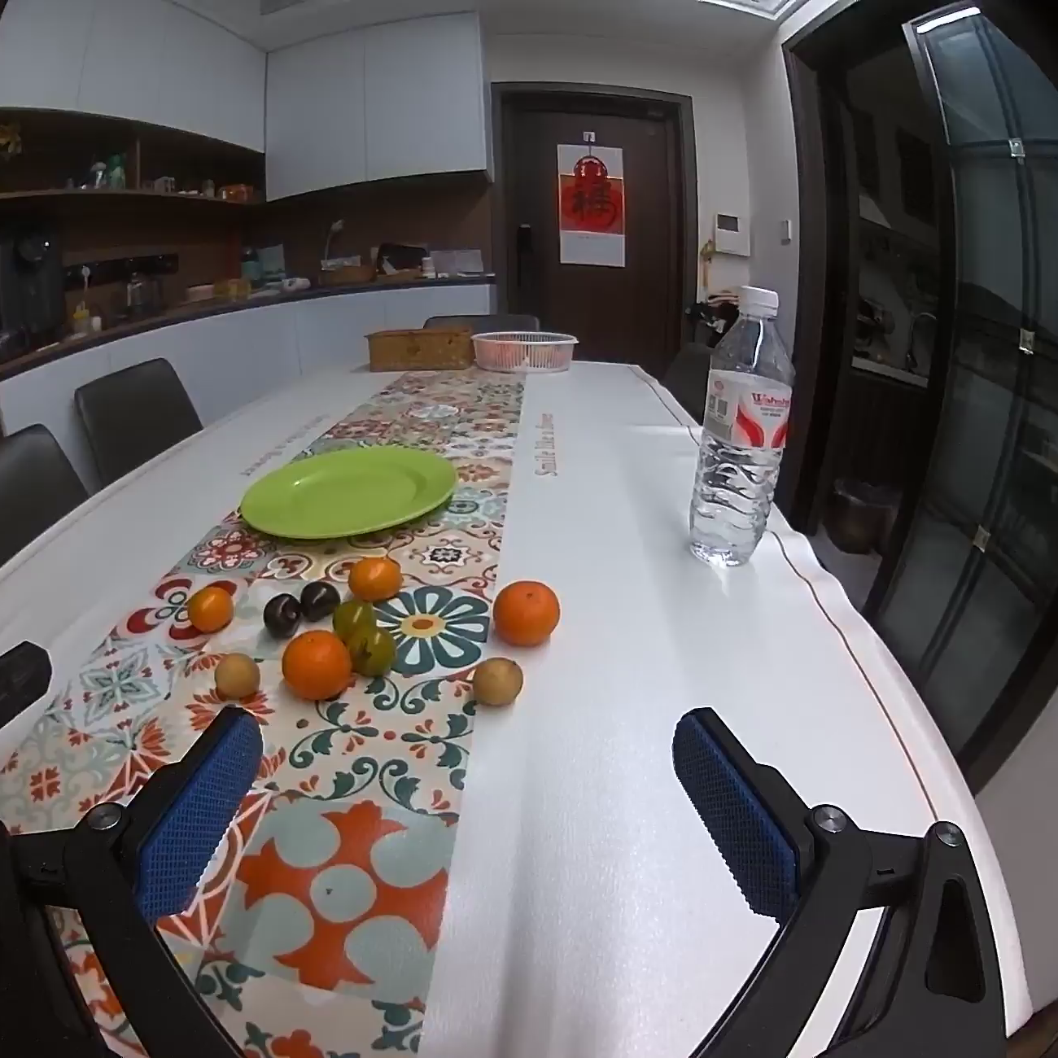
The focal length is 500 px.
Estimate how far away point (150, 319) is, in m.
1.15
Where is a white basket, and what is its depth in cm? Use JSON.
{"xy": [499, 351], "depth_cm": 110.1}
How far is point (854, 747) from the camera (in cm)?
20.9
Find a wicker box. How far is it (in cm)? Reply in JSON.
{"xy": [395, 351], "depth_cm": 116.0}
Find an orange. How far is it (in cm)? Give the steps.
Pixel: (526, 611)
Edges: (492, 613), (559, 613)
Size in pixels = 559 - 492 = 67 px
Actual size ≈ 4.0 cm
Depth = focal length * actual size / size in pixels = 500 * 4.0 / 67 = 29.9 cm
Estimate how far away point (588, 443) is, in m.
0.64
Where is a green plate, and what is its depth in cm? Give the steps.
Pixel: (349, 490)
Edges: (239, 506), (455, 479)
Size in pixels = sqrt((455 - 239)^2 + (506 - 479)^2) = 218 px
Actual size ≈ 21.5 cm
Depth = focal length * actual size / size in pixels = 500 * 21.5 / 218 = 49.3 cm
